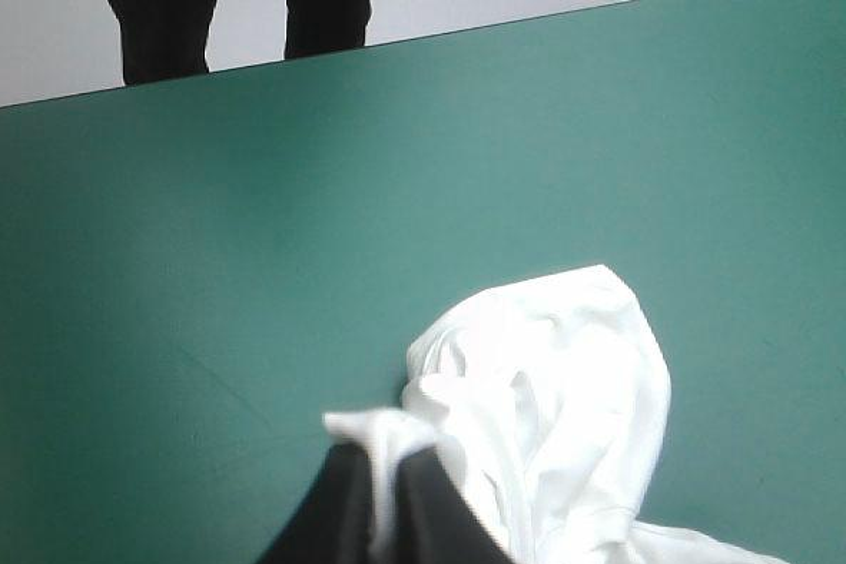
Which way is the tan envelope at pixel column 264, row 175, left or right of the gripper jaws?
I can't find the tan envelope in this picture.
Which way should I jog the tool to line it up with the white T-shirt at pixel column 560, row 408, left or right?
Right.
